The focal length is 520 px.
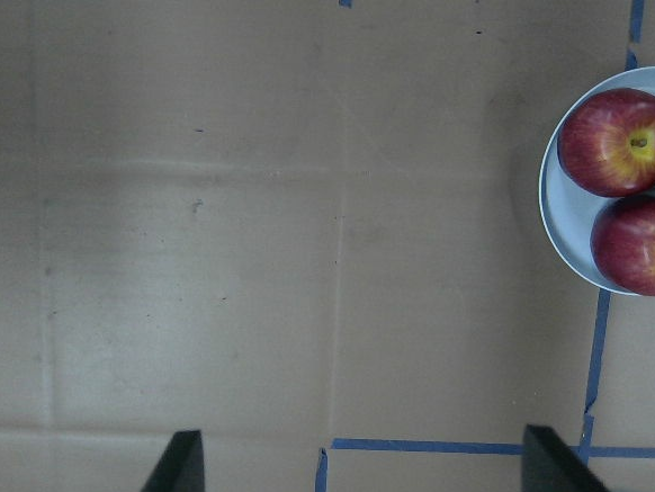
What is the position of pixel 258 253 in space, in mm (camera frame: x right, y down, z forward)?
(-59, 7, 443)

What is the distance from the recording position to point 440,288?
451mm

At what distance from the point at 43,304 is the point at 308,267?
231 mm

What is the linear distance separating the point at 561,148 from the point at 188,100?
29.5 centimetres

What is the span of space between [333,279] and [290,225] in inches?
2.32

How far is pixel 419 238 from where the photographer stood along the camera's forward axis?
0.444 m

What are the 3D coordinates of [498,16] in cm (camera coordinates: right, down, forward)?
(13.6, -18.3, 42.1)

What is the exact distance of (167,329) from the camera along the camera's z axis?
1.476 feet

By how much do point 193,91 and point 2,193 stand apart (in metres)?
0.181

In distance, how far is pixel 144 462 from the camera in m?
0.466

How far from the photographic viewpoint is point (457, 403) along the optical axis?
466 millimetres

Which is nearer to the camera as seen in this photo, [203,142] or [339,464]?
[203,142]

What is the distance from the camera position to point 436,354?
0.459 m

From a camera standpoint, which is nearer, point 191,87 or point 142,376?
point 191,87

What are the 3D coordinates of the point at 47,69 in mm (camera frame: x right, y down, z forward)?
(-225, -142, 418)

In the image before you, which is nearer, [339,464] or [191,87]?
[191,87]

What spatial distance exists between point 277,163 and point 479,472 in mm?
332

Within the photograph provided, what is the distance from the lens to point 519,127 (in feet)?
1.422

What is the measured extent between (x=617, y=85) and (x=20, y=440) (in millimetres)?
587

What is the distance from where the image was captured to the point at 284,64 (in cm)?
42.2

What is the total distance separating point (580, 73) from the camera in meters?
0.429
